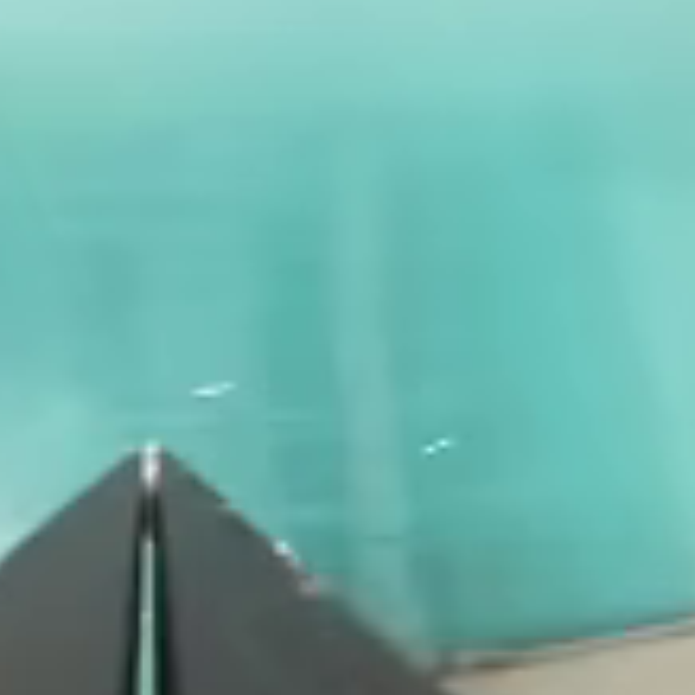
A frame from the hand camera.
In this image, the depth of the surface at x=481, y=315 is roughly 22 inches.
The surface at x=672, y=213 sits 23 inches from the camera.
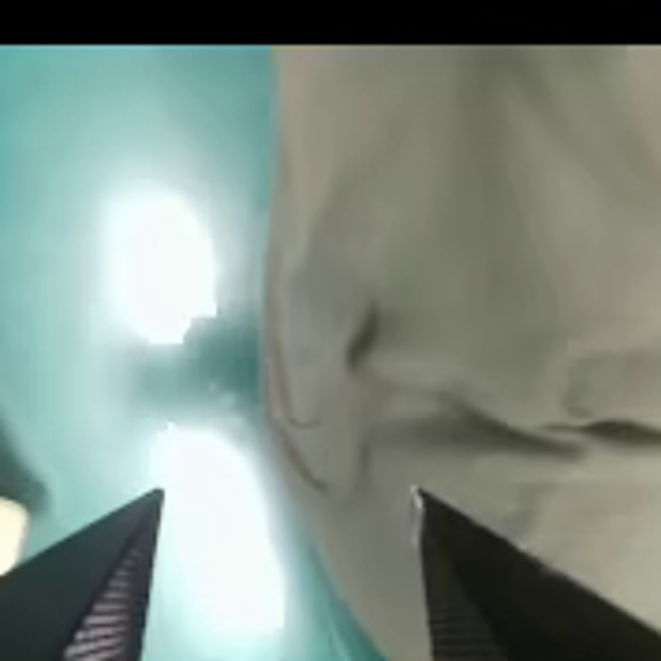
In this image, the depth of the surface at x=371, y=270 is roughly 10 inches.
The surface at x=5, y=371 sits 10 inches from the camera.
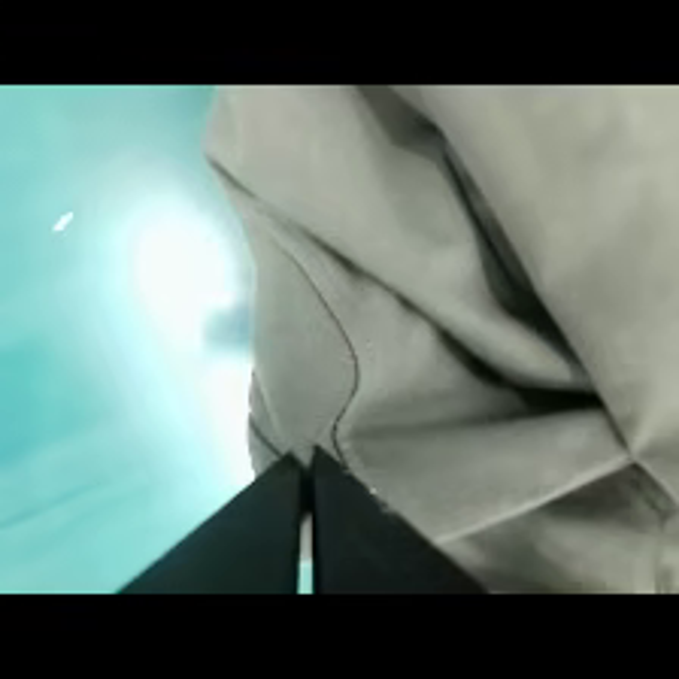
In this image, the depth of the surface at x=28, y=471 is roughly 11 inches.
The surface at x=19, y=140 sits 10 inches from the camera.
